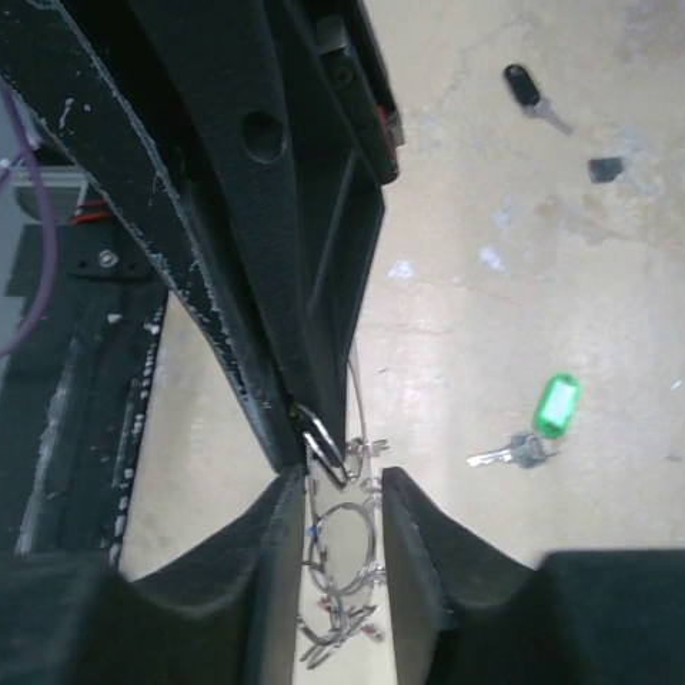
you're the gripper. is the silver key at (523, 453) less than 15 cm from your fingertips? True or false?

False.

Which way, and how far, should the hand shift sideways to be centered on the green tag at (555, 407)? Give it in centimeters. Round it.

Best guess: 14 cm right.

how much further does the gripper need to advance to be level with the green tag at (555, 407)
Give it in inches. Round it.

Still 7 in.

